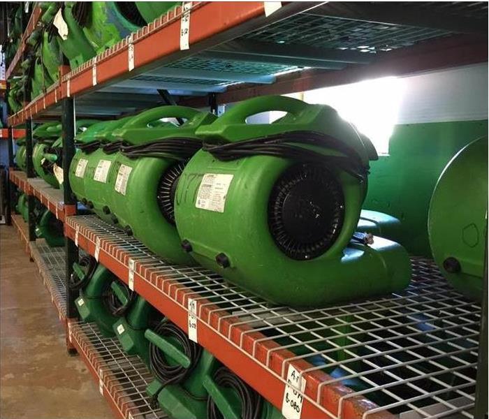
**Question:** From the camera's point of view, which is nearer: the blower wheel seen at column 306, row 211 or the equipment tag seen at column 293, row 394?
**Answer:** The equipment tag sits closer.

**Question:** what is distance of the spot at column 233, row 202 to the camera
Measure in m.
**Answer:** It's 1.69 meters away.

**Question:** is the spot at column 278, row 0 further away than 3 meters from cam
Write 1 for yes and 0 for no.
**Answer:** 0

**Question:** What distance is the spot at column 480, row 167 from the camera at? Measure in m.
**Answer:** Roughly 1.61 meters from the viewpoint.

**Question:** How far off is the spot at column 174, row 168 from whoever took this picture? Measure in m.
**Answer:** It's 2.24 meters away.

**Question:** Roughly how far is the blower wheel seen at column 306, row 211 from the equipment tag seen at column 293, row 394 in the actual scene? Measure in m.
**Answer:** Somewhere around 0.44 meters.

**Question:** what's the real distance the spot at column 278, row 0 to the spot at column 480, row 167
Measure in m.
**Answer:** Roughly 0.55 meters in a straight line.

